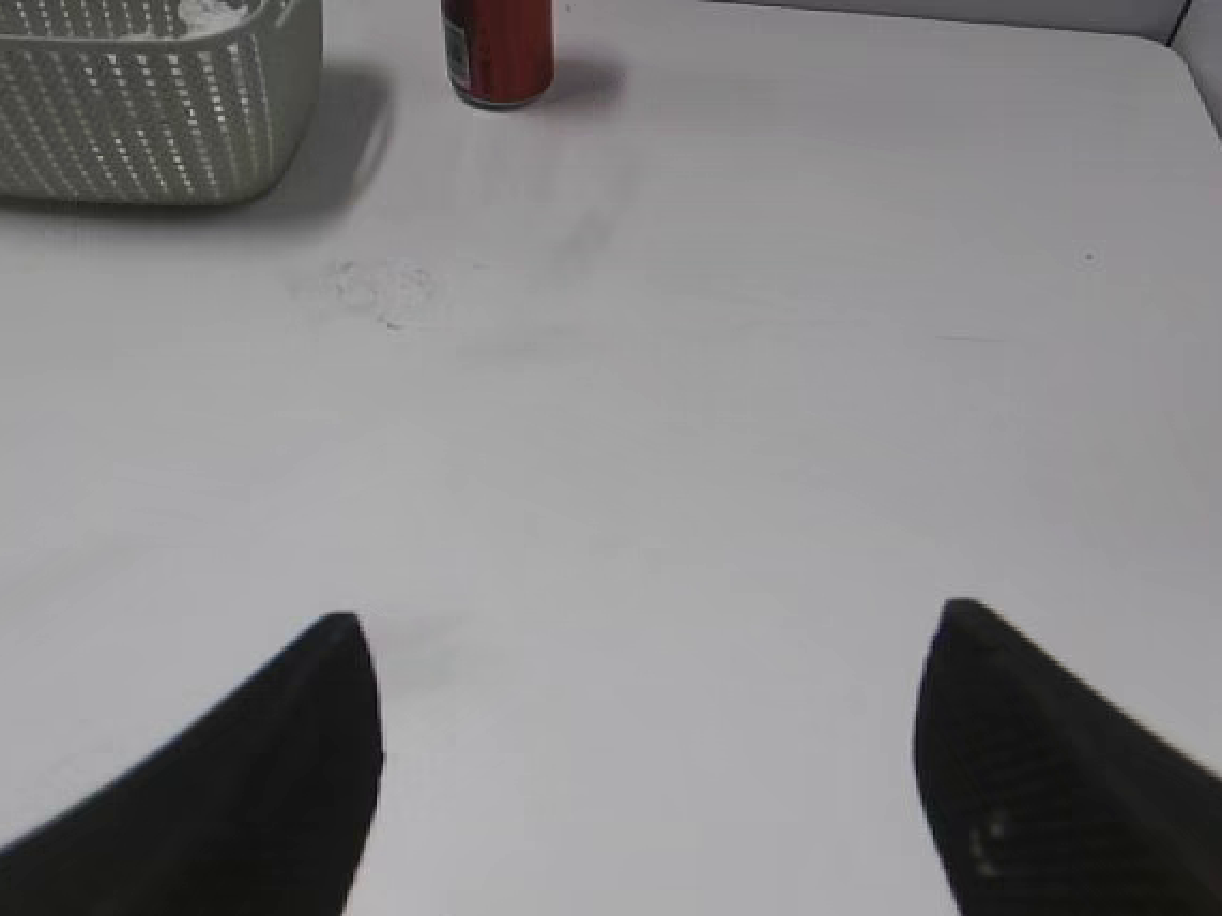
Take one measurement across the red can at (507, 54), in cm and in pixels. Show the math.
Physical size ≈ 5.3 cm
Endpoints: (448, 54), (553, 54)
Size in the image = 553 − 448 = 105 px
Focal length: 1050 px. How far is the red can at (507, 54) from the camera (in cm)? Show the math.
Distance = focal length × physical size ÷ size in the image = 1050 × 5.3 ÷ 105 = 53.0 cm
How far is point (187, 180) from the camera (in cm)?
46.0
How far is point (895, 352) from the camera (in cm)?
45.1
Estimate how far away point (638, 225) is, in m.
0.494
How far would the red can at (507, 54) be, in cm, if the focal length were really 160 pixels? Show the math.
Distance = focal length × physical size ÷ size in the image = 160 × 5.3 ÷ 105 = 8.1 cm
